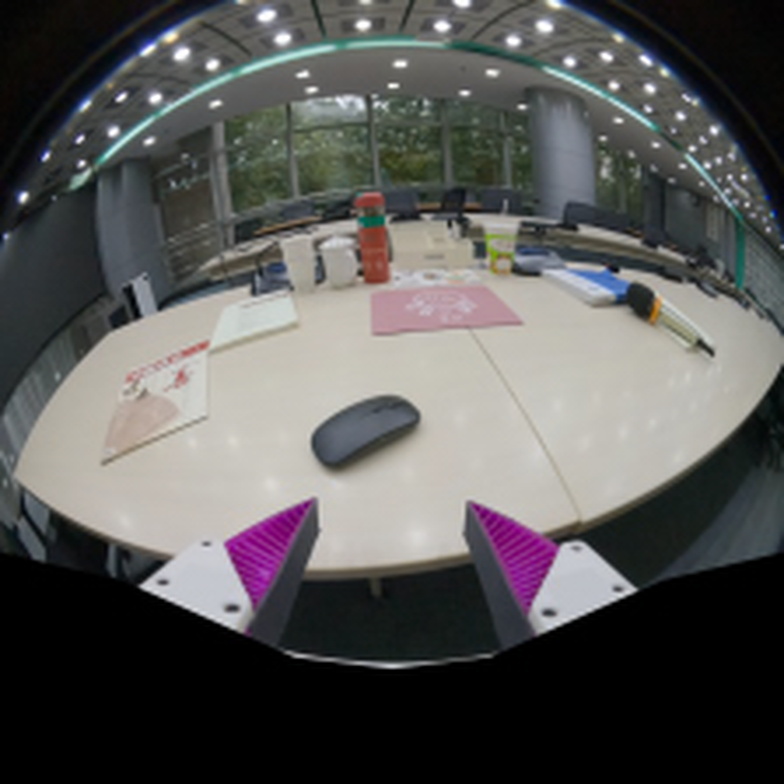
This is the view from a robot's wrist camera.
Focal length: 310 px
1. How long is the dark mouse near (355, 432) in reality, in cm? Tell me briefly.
The true length of the dark mouse near (355, 432), not its pixel size, is 10.4 cm.
